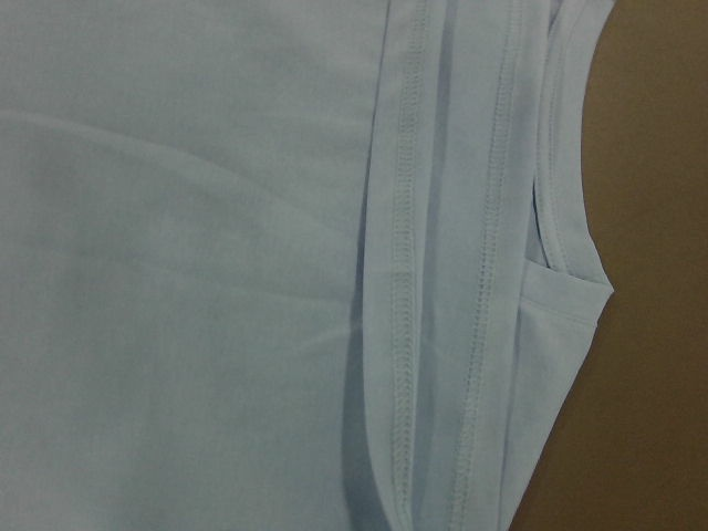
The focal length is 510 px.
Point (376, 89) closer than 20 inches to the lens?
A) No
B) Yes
B) Yes
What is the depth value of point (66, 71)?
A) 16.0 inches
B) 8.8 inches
B) 8.8 inches
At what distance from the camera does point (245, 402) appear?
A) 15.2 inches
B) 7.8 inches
B) 7.8 inches
